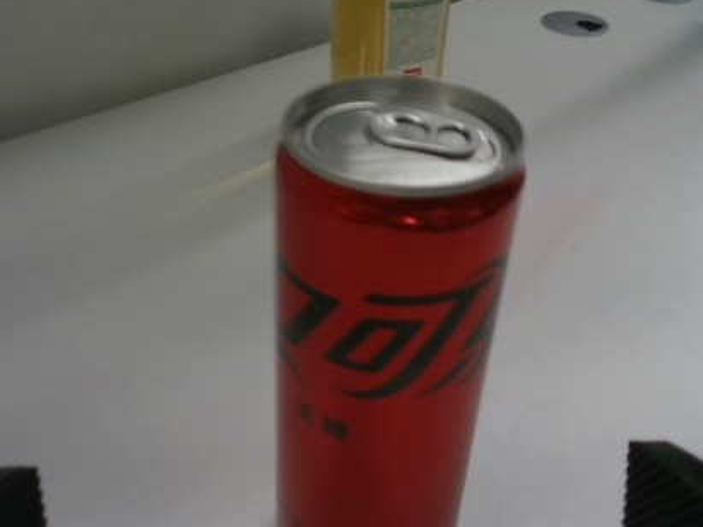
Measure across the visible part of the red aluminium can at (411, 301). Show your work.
Real span ≈ 5.3 cm
Edges: (277, 301), (500, 301)
Span in pixels = 500 − 277 = 223 px
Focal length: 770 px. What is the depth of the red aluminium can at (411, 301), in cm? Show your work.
Distance = focal length × real span ÷ span in pixels = 770 × 5.3 ÷ 223 = 18.3 cm
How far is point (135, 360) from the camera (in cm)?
29.0
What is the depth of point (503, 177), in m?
0.171
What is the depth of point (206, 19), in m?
0.494
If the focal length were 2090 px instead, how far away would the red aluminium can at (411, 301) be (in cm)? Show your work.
Distance = focal length × real span ÷ span in pixels = 2090 × 5.3 ÷ 223 = 49.7 cm
